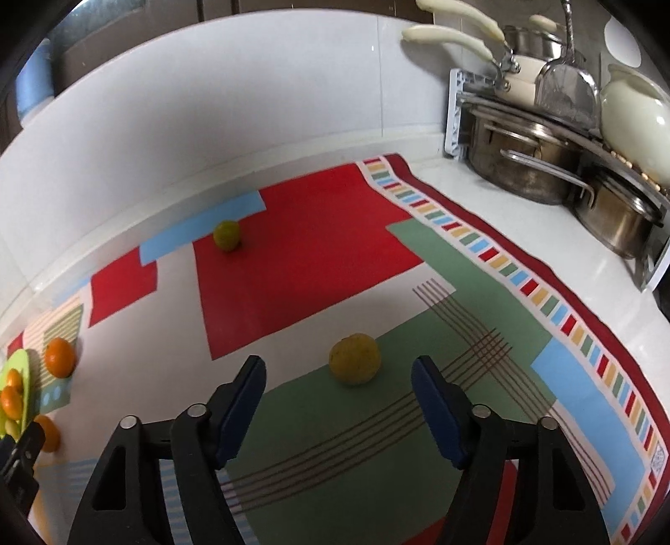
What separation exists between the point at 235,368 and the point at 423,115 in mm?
433

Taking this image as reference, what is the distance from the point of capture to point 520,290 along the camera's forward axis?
172 mm

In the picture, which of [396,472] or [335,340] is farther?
[335,340]

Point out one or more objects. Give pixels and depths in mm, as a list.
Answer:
- yellowish fruit (354, 358): 126 mm
- patterned cloth (294, 272): 204 mm

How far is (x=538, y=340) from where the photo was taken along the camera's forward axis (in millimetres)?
140

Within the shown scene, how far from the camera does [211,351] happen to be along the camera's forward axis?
0.517ft

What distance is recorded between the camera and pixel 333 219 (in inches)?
9.78

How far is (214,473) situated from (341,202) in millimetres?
263

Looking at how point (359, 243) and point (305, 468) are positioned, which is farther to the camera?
point (359, 243)

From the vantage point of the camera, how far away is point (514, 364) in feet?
0.434

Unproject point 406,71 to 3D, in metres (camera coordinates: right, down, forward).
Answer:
(0.100, -0.320, 0.269)

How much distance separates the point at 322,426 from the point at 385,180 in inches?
11.07

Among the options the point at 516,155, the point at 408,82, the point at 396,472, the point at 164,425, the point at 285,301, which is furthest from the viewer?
the point at 408,82

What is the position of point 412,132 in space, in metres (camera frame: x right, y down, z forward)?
(0.119, -0.250, 0.347)

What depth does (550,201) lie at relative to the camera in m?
0.269

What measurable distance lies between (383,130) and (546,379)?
0.366 meters

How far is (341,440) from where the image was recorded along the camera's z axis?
0.116 metres

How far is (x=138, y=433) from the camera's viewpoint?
0.176ft
